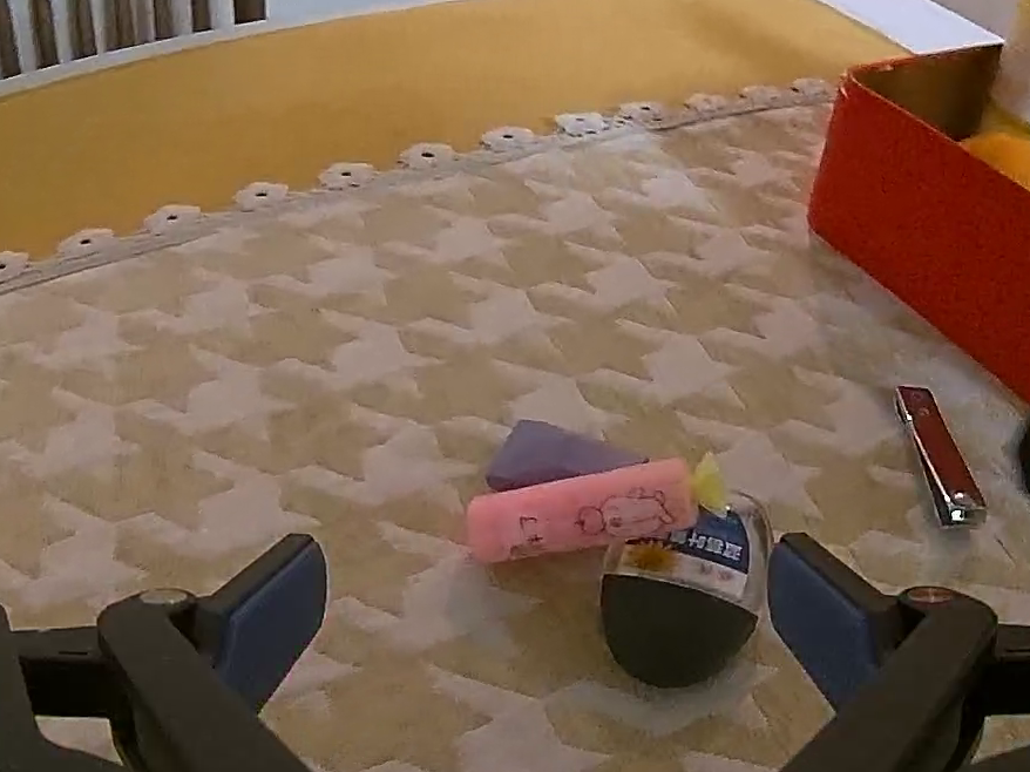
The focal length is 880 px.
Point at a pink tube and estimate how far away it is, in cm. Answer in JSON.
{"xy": [651, 496], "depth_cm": 18.9}
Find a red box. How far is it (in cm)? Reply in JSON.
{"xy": [997, 269], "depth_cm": 25.9}
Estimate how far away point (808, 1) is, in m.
0.55
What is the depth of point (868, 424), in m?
0.25
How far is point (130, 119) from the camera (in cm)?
37.0
